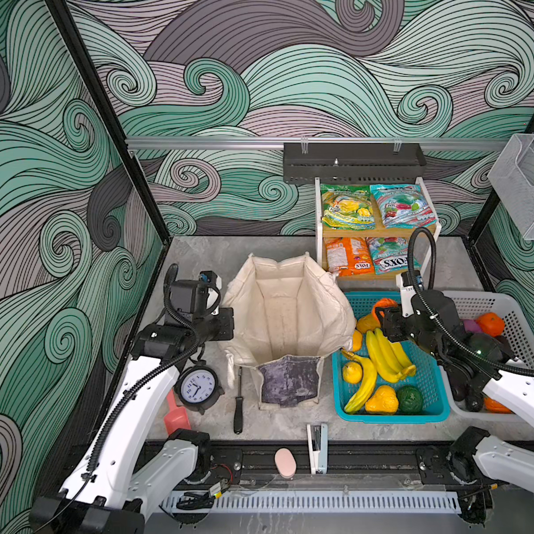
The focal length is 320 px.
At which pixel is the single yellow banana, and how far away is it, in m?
(369, 377), 0.832 m
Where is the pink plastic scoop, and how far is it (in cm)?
(176, 418), 81.7 cm
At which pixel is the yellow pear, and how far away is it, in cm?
(385, 402), 79.0 cm
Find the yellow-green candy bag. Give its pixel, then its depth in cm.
(344, 208), 78.7 cm
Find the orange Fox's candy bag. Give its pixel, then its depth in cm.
(348, 256), 92.5 cm
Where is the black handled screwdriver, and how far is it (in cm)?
(239, 401), 84.2 cm
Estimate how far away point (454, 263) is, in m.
1.16
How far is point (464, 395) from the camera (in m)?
0.82
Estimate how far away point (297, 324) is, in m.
0.99
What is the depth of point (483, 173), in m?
1.07
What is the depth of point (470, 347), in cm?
51.9
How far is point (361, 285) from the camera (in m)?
1.10
